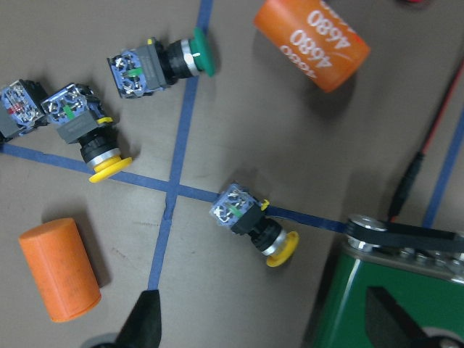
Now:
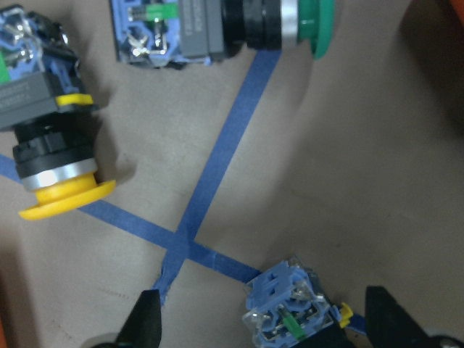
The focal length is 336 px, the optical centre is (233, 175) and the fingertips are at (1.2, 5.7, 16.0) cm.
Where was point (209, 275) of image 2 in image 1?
[192, 202]
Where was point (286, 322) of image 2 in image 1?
[231, 209]
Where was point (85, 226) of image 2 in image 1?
[120, 188]
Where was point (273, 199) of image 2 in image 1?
[214, 152]
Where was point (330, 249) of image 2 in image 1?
[252, 173]
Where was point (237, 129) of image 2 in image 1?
[187, 119]
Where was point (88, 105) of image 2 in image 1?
[111, 122]
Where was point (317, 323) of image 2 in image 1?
[246, 207]
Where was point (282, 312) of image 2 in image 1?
[228, 205]
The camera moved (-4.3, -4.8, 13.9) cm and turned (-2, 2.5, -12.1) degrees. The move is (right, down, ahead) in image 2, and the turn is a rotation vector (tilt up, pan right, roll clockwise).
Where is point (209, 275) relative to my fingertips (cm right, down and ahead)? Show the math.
Match in image 1: (192, 202)
Lens distortion: small
Without the rotation = (192, 202) rotated by (2, -2.5, 12.1) degrees = (174, 180)
Parallax in y = 180 - 275 = -95 px
Pixels from centre = 180 - 175 = 5 px
Depth = (focal length * move down - pixels from centre * move ahead) / parallax = (336 * (-4.8) - 5 * 13.9) / (-95) = (-1612.8 - 69.5) / (-95) = -1682.3 / (-95) = 17.7 cm
Right of the camera = (x - centre x) * depth / focal length = (209 - 233) * 17.7 / 336 = -1.3 cm
Down from the camera = (y - centre y) * depth / focal length = (275 - 175) * 17.7 / 336 = 5.3 cm
From the fingertips = (right, down, depth) - fingertips = (-1.3, 5.3, 17.7) - (1.2, 5.7, 16.0) = (-2.5, -0.4, 1.7) cm
Would closing now pinch that exact spot? no
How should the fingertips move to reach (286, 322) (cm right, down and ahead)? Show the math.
Match in image 1: (231, 209)
Lens distortion: small
Without the rotation = (231, 209) rotated by (2, -2.5, 12.1) degrees = (211, 195)
Parallax in y = 195 - 322 = -127 px
Pixels from centre = 195 - 175 = 20 px
Depth = (focal length * move down - pixels from centre * move ahead) / parallax = (336 * (-4.8) - 20 * 13.9) / (-127) = (-1612.8 - 278) / (-127) = -1890.8 / (-127) = 14.9 cm
Right of the camera = (x - centre x) * depth / focal length = (286 - 233) * 14.9 / 336 = 2.4 cm
Down from the camera = (y - centre y) * depth / focal length = (322 - 175) * 14.9 / 336 = 6.5 cm
From the fingertips = (right, down, depth) - fingertips = (2.4, 6.5, 14.9) - (1.2, 5.7, 16.0) = (1.2, 0.8, -1.1) cm
Would closing now pinch that exact spot? yes
